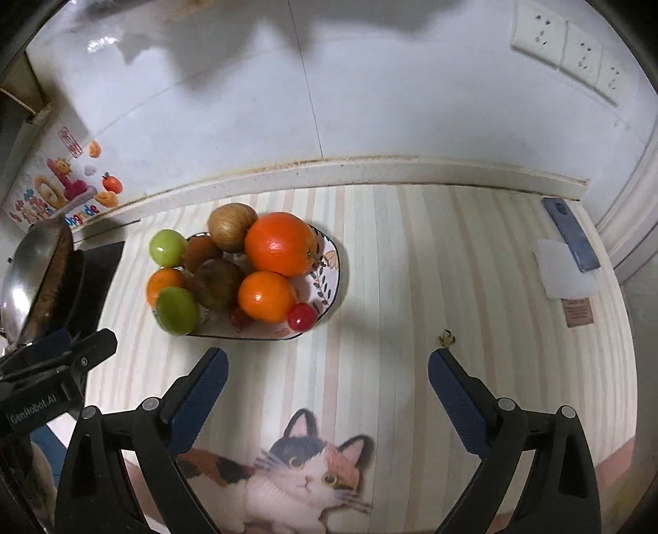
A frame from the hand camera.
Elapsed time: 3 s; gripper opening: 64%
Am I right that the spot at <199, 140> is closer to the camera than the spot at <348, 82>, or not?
No.

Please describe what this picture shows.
A two-jawed gripper is held over a striped table bearing a plate of assorted round fruits, a dark blue phone-like object and a white piece of material, with a cat picture at the near edge and a pan to the left.

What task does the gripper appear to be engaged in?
Possibly approaching items on a table

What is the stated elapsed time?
3 s

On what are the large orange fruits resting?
On a patterned plate

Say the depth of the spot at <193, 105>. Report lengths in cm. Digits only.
25.4

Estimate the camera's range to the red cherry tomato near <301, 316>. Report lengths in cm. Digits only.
24.3

